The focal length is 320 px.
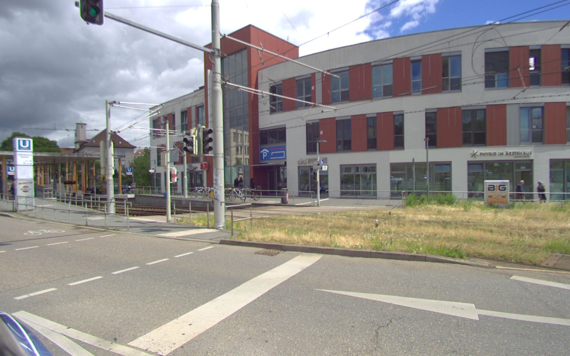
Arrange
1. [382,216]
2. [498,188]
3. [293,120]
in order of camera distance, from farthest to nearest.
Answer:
[293,120] → [498,188] → [382,216]

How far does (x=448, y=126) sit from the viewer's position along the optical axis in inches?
937

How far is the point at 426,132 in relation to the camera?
24.4 metres

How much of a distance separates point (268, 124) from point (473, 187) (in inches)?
733

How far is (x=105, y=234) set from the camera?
9.97 m

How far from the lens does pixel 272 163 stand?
3102cm

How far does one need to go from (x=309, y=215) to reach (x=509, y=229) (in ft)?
25.0

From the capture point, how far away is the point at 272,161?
3089cm

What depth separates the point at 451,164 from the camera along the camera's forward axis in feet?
78.3

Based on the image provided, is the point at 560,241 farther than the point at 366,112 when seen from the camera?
No

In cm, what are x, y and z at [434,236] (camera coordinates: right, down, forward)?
(408, 155, 880)

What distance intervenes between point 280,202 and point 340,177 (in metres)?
5.95

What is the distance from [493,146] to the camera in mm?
23139

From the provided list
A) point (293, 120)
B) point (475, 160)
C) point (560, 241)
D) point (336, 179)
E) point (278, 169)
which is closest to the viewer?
point (560, 241)

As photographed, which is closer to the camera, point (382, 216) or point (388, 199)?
point (382, 216)

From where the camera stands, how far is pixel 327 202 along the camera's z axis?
23650 millimetres

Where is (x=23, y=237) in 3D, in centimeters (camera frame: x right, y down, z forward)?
(-797, 176, 973)

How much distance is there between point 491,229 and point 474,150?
52.7ft

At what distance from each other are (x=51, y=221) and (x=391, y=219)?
47.3 ft

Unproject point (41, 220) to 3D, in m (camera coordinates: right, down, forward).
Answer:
(-11.24, 1.89, 14.75)

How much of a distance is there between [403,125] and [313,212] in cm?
1261

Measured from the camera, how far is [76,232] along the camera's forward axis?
1074 cm

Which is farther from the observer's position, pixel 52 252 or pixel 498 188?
pixel 498 188
